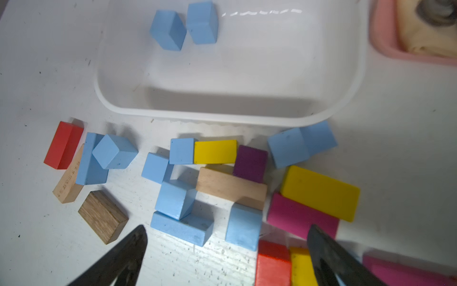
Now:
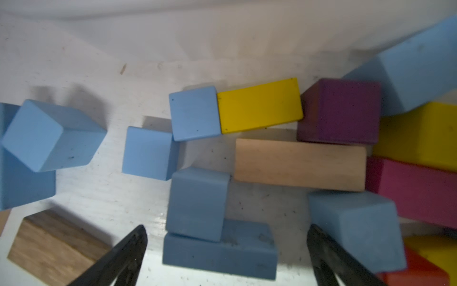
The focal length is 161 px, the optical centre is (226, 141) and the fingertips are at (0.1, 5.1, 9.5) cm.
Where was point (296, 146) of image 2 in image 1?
[230, 177]
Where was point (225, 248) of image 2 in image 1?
[180, 224]
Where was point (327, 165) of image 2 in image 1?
[244, 190]
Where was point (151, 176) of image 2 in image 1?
[155, 181]
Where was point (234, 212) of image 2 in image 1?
[196, 210]
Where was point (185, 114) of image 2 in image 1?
[176, 150]
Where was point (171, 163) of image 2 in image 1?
[165, 175]
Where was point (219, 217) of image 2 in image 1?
[180, 207]
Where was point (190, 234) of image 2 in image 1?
[165, 213]
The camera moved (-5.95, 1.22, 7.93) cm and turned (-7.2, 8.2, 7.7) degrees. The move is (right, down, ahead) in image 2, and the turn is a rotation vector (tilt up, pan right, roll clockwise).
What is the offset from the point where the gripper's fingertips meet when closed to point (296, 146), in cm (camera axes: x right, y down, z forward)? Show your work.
In image 1: (230, 177)
Lens distortion: small
Without the rotation = (230, 177) rotated by (7.2, -8.2, -7.7) degrees = (210, 157)
Parallax in x = 210 - 296 = -86 px
Pixels from centre = 210 - 226 = -16 px
Depth = (focal length * move right - pixels from centre * move ahead) / parallax = (161 * (-5.95) - (-16) * 7.93) / (-86) = (-957.95 - (-126.88)) / (-86) = -831.07 / (-86) = 9.7 cm
Right of the camera = (x - centre x) * depth / focal length = (296 - 226) * 9.7 / 161 = 4.2 cm
Down from the camera = (y - centre y) * depth / focal length = (146 - 141) * 9.7 / 161 = 0.3 cm
Offset = (right, down, depth) - fingertips = (4.2, 0.3, 9.7) - (0.1, 5.1, 9.5) = (4.1, -4.8, 0.2) cm
Between the fingers? no
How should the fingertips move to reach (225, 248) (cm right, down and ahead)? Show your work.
In image 1: (180, 224)
Lens distortion: small
Without the rotation = (180, 224) rotated by (7.2, -8.2, -7.7) degrees = (168, 210)
Parallax in x = 168 - 225 = -57 px
Pixels from centre = 168 - 226 = -58 px
Depth = (focal length * move right - pixels from centre * move ahead) / parallax = (161 * (-5.95) - (-58) * 7.93) / (-57) = (-957.95 - (-459.94)) / (-57) = -498.01 / (-57) = 8.7 cm
Right of the camera ≈ -0.1 cm
Down from the camera ≈ 5.4 cm
Offset = (right, down, depth) - fingertips = (-0.1, 5.4, 8.7) - (0.1, 5.1, 9.5) = (-0.2, 0.3, -0.8) cm
Between the fingers? yes
